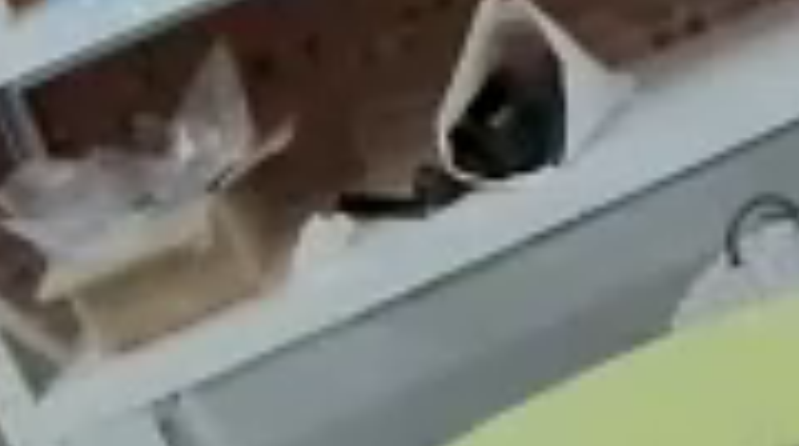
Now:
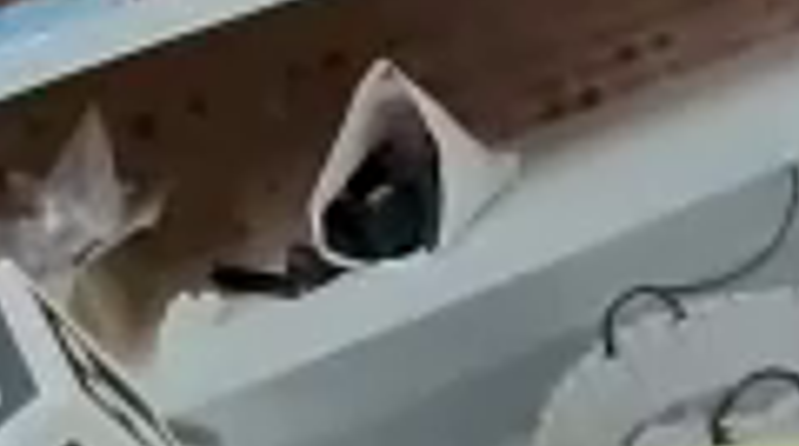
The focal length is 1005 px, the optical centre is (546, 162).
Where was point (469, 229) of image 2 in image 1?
[591, 145]
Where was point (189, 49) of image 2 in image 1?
out of view
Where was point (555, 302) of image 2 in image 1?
[679, 217]
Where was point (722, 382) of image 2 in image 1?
out of view
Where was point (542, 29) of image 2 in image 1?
out of view
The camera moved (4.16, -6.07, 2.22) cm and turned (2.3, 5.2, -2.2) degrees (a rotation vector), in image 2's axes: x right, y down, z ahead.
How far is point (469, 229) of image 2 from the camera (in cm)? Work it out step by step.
Same point in image 1: (591, 145)
Lens distortion: small
Corrected for the turn = (591, 145) rotated by (-2.3, -5.2, 2.2) degrees = (500, 185)
Parallax in y = 185 − 229 = -44 px
Pixels from centre = 185 − 162 = 23 px
Depth = (focal length × move down − pixels from centre × move ahead) ÷ parallax = (1005 × (-6.07) − 23 × 2.22) ÷ (-44) = (-6100.35 − 51.06) ÷ (-44) = -6151.41 ÷ (-44) = 139.8 cm
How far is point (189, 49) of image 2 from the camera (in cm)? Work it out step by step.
Same point in image 1: out of view, so can't triangulate
Estimated depth ≈ 173.7 cm
